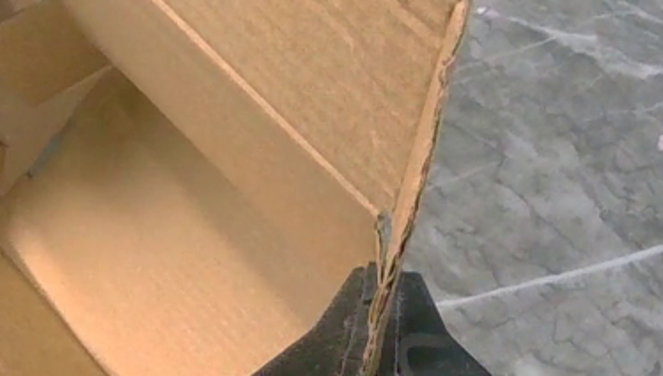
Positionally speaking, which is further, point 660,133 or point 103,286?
point 103,286

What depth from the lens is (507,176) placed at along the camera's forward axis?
25.9 cm

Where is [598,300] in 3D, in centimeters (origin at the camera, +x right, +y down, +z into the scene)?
(8.7, 3.6, 24.1)

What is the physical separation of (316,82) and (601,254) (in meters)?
0.135

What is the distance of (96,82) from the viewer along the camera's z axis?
307mm

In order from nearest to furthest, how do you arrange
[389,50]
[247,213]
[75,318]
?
[389,50] < [247,213] < [75,318]

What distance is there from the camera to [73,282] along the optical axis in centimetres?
30.7

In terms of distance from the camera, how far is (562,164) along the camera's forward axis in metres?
0.253

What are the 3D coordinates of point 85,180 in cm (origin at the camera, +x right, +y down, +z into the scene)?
(-9.4, -0.3, 31.1)

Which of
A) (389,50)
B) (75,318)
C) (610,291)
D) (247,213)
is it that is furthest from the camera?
(75,318)

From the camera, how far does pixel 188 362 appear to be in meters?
0.285

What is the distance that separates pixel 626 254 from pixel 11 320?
21.9 cm

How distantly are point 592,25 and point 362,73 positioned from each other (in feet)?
0.475

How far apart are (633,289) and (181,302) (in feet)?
0.523

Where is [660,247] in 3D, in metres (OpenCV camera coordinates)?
(0.106, 0.019, 0.237)

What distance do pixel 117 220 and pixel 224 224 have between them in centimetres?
4.5

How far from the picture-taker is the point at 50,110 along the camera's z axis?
30.6cm

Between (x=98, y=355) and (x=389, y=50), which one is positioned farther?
(x=98, y=355)

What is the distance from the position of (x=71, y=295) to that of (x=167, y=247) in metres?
0.044

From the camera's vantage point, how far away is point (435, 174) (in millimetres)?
269

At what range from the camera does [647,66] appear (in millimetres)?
248

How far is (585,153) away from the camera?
0.821 feet
